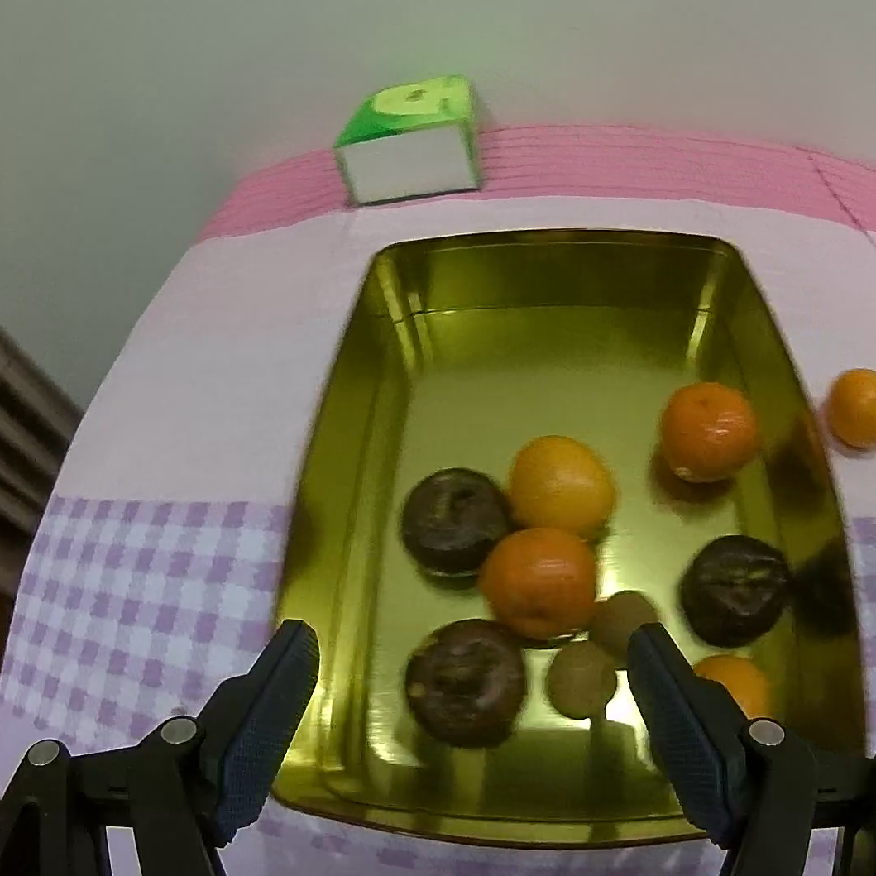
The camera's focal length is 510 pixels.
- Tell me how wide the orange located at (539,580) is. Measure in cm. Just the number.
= 4
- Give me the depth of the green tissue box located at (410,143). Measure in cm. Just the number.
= 29
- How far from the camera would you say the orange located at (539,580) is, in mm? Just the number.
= 146
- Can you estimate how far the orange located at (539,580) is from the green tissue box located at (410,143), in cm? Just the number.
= 30
